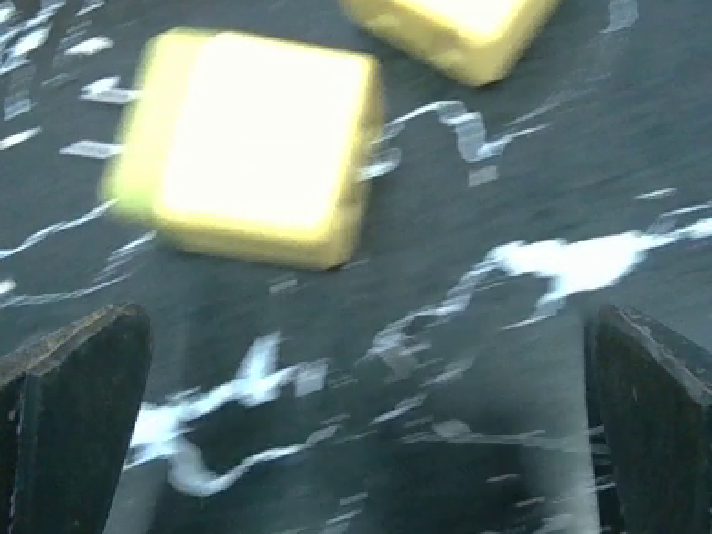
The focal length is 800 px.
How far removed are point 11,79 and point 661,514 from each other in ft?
0.57

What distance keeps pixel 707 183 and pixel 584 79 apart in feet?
0.12

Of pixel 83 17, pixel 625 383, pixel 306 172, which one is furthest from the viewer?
pixel 83 17

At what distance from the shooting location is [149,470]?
0.17 meters

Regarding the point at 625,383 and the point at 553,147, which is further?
the point at 553,147

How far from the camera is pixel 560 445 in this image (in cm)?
15.4

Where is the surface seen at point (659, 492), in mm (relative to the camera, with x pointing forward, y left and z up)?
(111, -43, -32)

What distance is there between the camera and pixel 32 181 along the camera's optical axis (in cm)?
19.0

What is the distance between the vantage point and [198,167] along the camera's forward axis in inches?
6.04

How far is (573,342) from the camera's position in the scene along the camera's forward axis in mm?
158

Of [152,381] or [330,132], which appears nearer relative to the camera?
[330,132]

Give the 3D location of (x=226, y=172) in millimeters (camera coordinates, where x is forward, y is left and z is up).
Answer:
(153, 24, 18)

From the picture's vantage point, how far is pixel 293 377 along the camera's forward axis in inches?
6.55

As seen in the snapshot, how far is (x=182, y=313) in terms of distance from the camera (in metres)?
0.17

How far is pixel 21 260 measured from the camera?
185mm

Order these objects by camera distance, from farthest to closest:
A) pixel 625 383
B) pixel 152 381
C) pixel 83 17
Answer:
pixel 83 17, pixel 152 381, pixel 625 383

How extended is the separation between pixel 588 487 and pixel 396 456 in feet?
0.12

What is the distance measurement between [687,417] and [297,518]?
0.09m

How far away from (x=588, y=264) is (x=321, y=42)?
3.18 inches

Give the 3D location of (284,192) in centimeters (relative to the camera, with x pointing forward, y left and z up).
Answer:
(15.1, 1.3, 1.4)

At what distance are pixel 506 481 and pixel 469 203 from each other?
0.06m

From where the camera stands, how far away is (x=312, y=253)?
15.8 cm

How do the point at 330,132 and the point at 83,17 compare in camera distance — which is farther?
the point at 83,17
